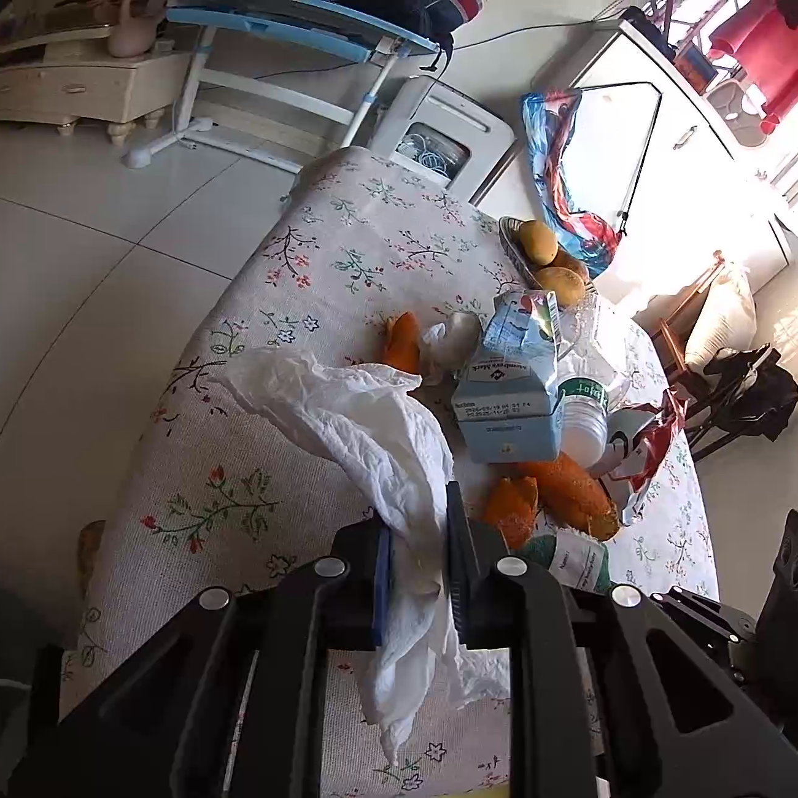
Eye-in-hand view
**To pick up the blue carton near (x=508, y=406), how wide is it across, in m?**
Looks like 0.044 m.

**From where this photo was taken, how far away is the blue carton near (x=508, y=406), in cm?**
Close to 15.8 cm.

